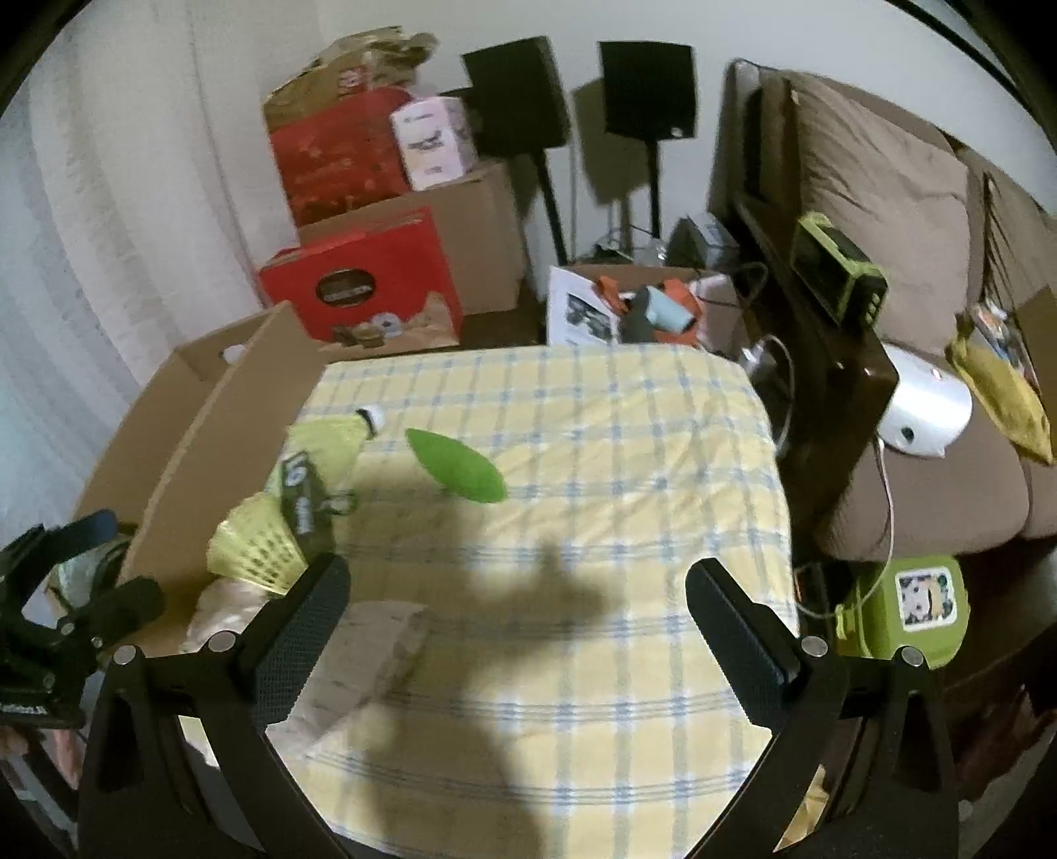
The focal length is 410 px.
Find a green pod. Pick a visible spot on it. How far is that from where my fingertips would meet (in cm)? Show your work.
Where the fingertips would meet: at (522, 550), depth ≈ 12.9 cm
Green pod: at (456, 466), depth ≈ 28.9 cm
Ahead = object depth - fingertip depth = 28.9 - 12.9 = 16.0 cm
Right of the fingertips ≈ -4.6 cm
Down from the fingertips ≈ -1.6 cm
Straight-line distance = √(ahead² + right² + down²) = √(16.0² + (-4.6)² + (-1.6)²) = 16.7 cm
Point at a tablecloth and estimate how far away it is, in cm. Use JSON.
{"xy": [628, 462], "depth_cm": 27.0}
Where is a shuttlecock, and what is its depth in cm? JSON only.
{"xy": [258, 552], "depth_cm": 20.3}
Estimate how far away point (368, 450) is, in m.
0.319
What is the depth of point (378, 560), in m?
0.251
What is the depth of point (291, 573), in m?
0.212
